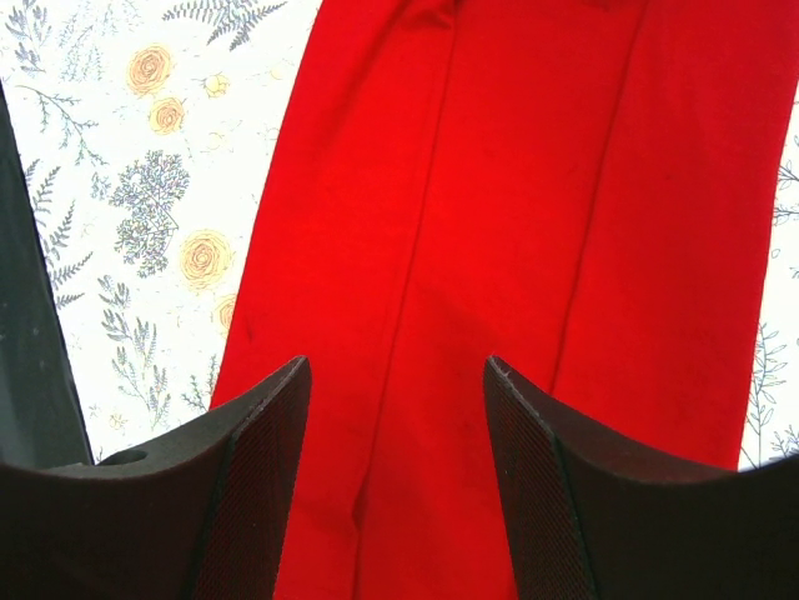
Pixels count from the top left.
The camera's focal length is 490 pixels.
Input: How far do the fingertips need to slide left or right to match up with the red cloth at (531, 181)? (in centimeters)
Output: 7.0 cm to the right
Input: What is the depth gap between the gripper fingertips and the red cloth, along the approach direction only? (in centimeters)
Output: 13.4 cm
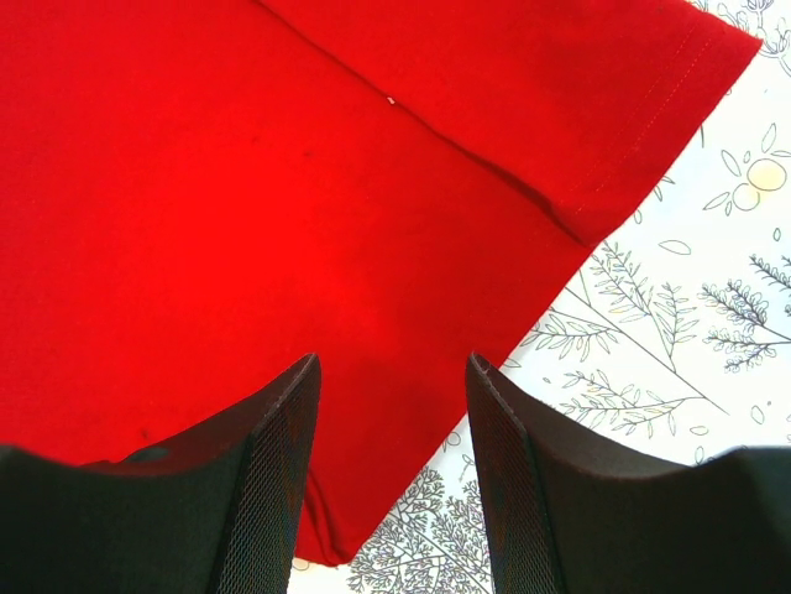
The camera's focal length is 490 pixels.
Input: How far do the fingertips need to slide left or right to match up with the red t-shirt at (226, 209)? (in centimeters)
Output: 7.4 cm to the left
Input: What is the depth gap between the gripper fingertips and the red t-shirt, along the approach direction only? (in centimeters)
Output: 8.7 cm
